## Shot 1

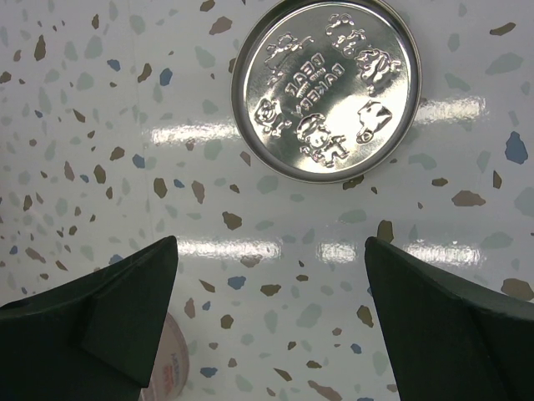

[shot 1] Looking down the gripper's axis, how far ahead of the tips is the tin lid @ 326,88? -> 14.3 cm
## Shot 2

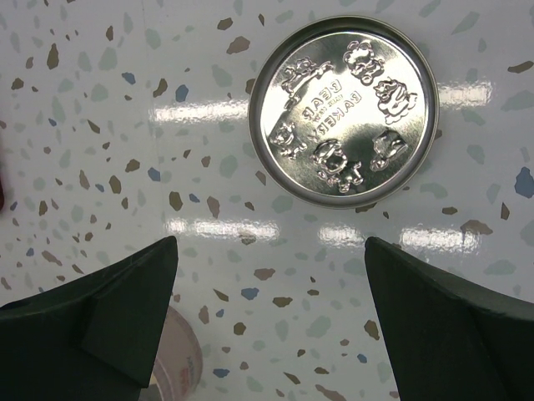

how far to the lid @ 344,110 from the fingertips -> 14.5 cm
